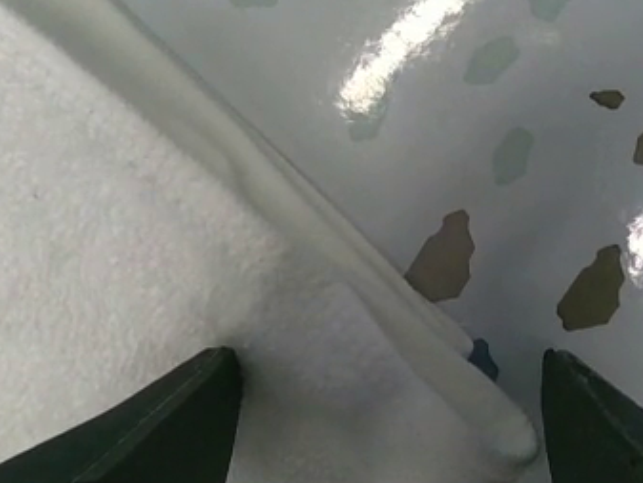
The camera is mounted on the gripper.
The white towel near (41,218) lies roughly 2.8in from the fingertips.
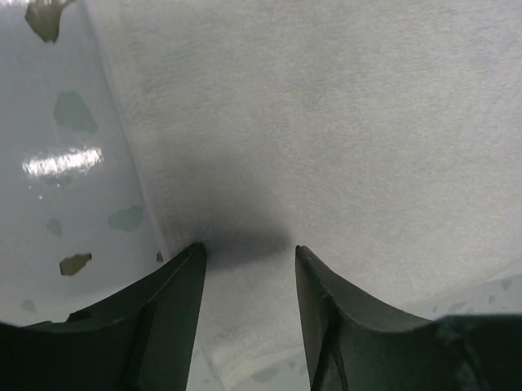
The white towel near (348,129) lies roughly 2.9in from the fingertips.
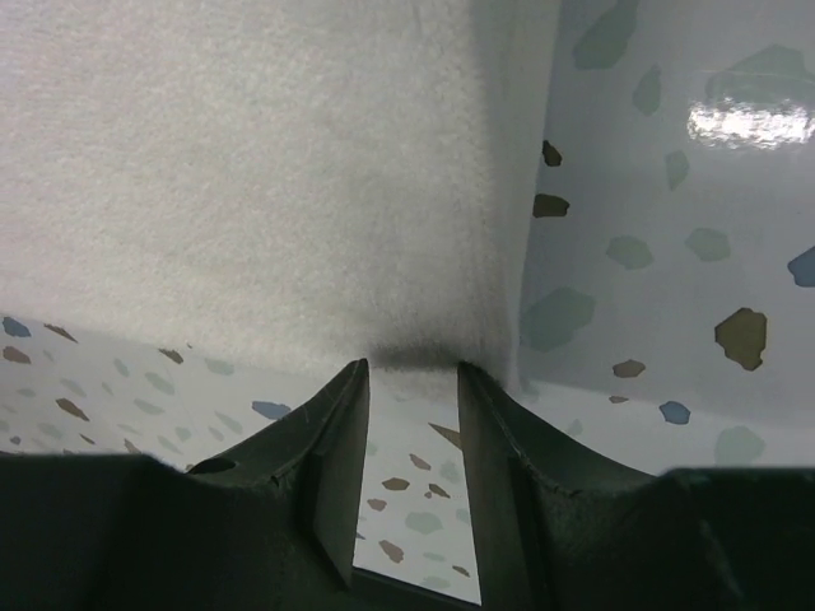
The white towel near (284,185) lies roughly 2.5in from the fingertips.
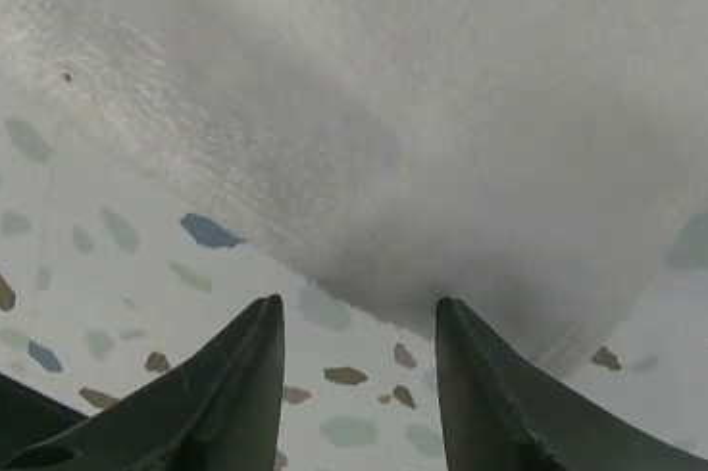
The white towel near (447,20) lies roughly 2.4in from the fingertips.
